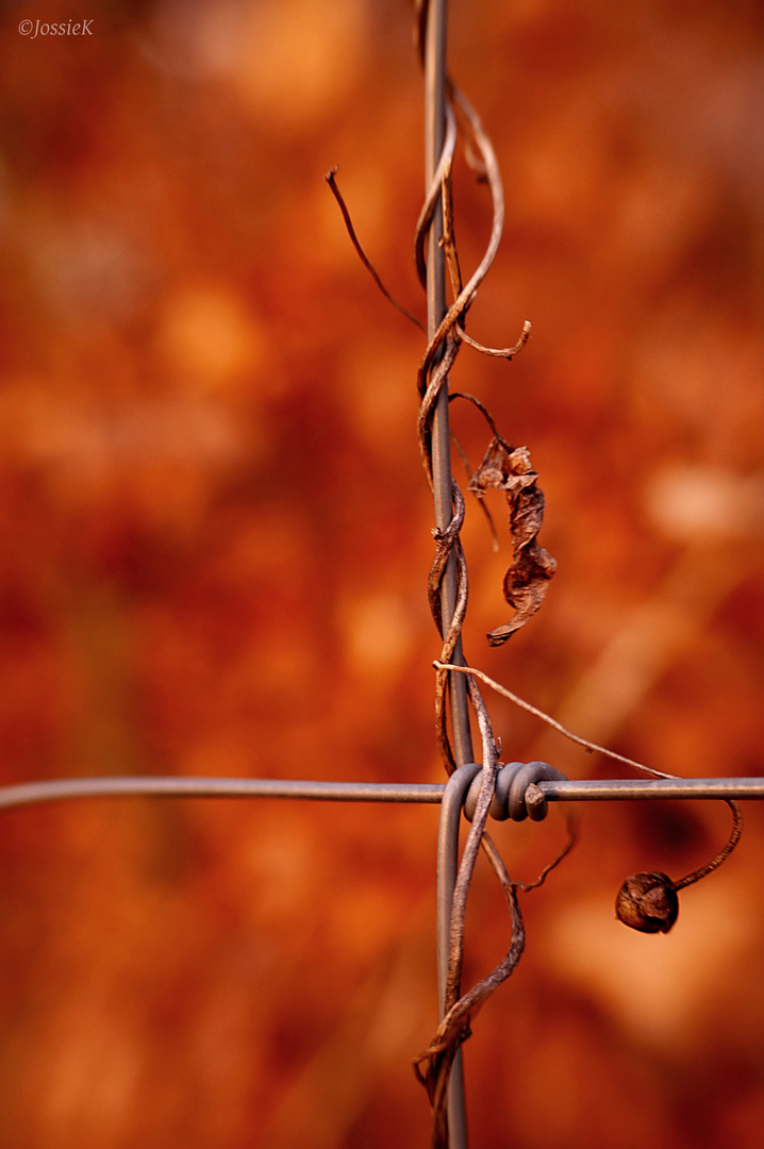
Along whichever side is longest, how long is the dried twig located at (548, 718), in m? 0.032 metres.
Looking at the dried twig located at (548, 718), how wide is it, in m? 0.001 metres.
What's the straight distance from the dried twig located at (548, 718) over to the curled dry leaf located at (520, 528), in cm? 2.5 centimetres.
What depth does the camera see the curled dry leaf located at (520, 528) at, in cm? 11.4 centimetres.
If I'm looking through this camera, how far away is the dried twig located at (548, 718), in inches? 4.2 inches.
